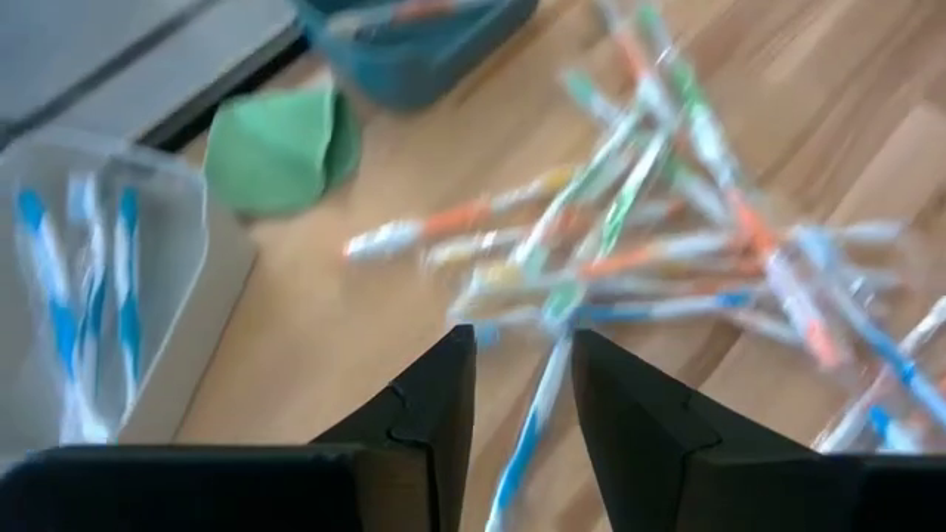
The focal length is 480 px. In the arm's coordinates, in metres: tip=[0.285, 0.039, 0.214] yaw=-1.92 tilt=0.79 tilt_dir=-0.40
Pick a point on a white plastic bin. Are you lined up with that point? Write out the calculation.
White plastic bin: pixel (182, 322)
Going straight down, the gripper lands at: (479, 443)
Gap right in the picture ≈ -0.176 m
Gap up in the picture ≈ 0.062 m
Picture right, in the arm's axes = (cos(yaw), sin(yaw)) = (cos(-1.92), sin(-1.92)) = (-0.342, -0.940)
Picture up, in the arm's axes = (-sin(yaw), cos(yaw)) = (0.940, -0.342)
Move = gap right × picture right + gap up × picture up = -0.176 × (-0.342, -0.940) + 0.062 × (0.940, -0.342) = (0.118, 0.144) m
Goal = tip + move = (0.285, 0.039) + (0.118, 0.144) = (0.403, 0.183) m
Distance to move = √(0.118² + 0.144²) = 0.186 m
Lined up (within 0.02 m)? 0.186 ≥ 0.02, so no
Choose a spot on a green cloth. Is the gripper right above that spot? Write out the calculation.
Green cloth: pixel (284, 141)
Going straight down, the gripper lands at: (479, 443)
Gap right in the picture ≈ -0.146 m
Gap up in the picture ≈ 0.211 m
Picture right, in the arm's axes = (cos(yaw), sin(yaw)) = (cos(-1.92), sin(-1.92)) = (-0.342, -0.940)
Picture up, in the arm's axes = (-sin(yaw), cos(yaw)) = (0.940, -0.342)
Move = gap right × picture right + gap up × picture up = -0.146 × (-0.342, -0.940) + 0.211 × (0.940, -0.342) = (0.248, 0.065) m
Goal = tip + move = (0.285, 0.039) + (0.248, 0.065) = (0.533, 0.104) m
Distance to move = √(0.248² + 0.065²) = 0.256 m
Lined up (within 0.02 m)? 0.256 ≥ 0.02, so no
